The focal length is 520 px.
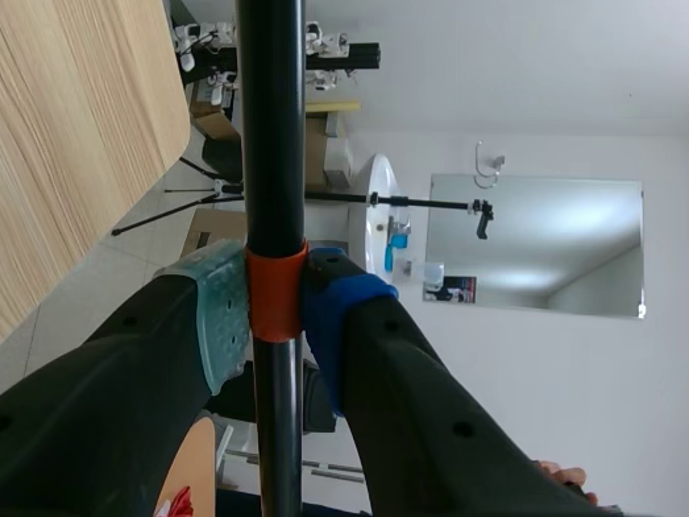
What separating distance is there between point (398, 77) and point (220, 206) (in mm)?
893

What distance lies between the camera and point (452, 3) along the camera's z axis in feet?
5.341

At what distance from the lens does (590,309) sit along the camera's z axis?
2.201m

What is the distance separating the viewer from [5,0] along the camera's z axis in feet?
1.060

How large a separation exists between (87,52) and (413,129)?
2169mm

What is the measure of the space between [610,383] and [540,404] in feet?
0.947

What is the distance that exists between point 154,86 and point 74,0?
4.71 inches

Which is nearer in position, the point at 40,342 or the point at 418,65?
the point at 40,342

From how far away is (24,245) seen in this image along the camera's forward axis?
35.5 centimetres

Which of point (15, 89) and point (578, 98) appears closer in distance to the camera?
point (15, 89)

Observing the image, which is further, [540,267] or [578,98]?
[540,267]

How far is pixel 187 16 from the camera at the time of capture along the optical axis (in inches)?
69.21

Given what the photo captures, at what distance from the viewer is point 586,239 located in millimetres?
2242

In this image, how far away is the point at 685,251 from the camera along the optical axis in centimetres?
215.0

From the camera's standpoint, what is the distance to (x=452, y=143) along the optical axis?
2417 mm

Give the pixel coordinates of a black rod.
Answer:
(268,95)

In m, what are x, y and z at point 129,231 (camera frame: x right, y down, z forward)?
(-0.711, -0.090, 1.676)

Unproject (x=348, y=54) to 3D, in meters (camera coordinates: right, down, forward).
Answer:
(0.012, -0.652, 1.638)
